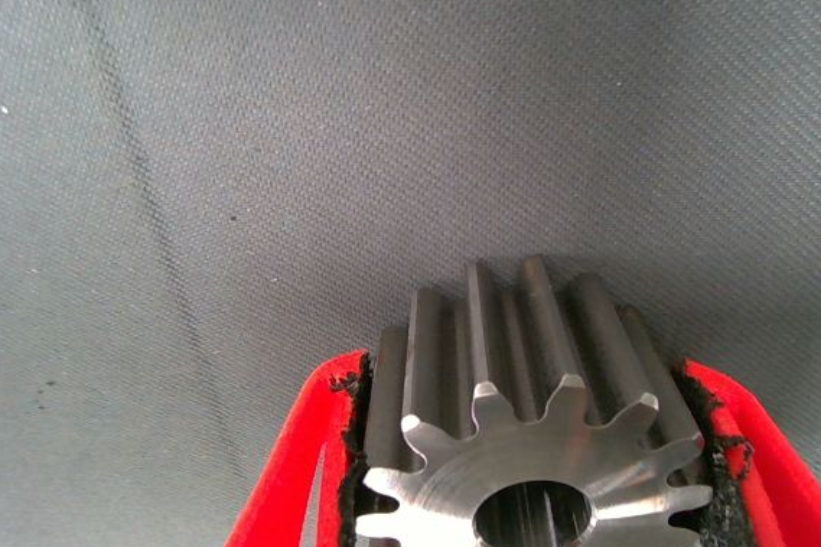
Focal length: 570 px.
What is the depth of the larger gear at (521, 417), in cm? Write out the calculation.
Real size ≈ 4.3 cm
Endpoints: (368, 417), (691, 417)
Apparent size = 691 − 368 = 323 px
Distance from the camera = focal length × real size / apparent size = 570 × 4.3 / 323 = 7.6 cm
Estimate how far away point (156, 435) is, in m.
0.116
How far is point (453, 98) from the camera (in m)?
0.079
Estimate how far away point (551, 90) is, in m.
0.078
